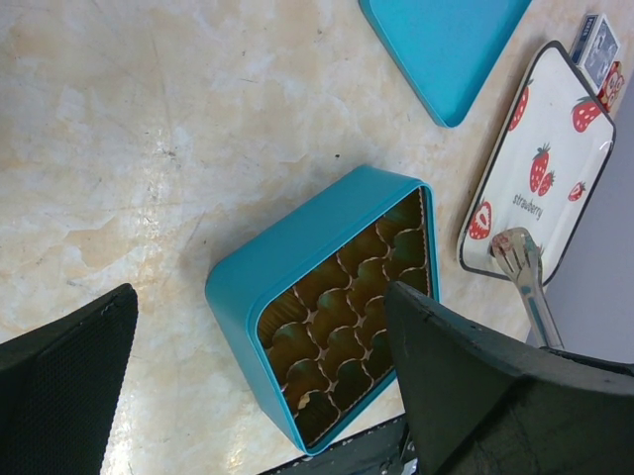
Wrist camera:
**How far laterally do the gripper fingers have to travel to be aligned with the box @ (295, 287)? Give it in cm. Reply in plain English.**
To be in line with the box @ (295, 287), the fingertips should slide 2.4 cm right.

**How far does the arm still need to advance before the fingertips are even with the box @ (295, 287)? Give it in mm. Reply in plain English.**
Depth-wise, along the approach, the box @ (295, 287) lies in front of the fingers by 84 mm.

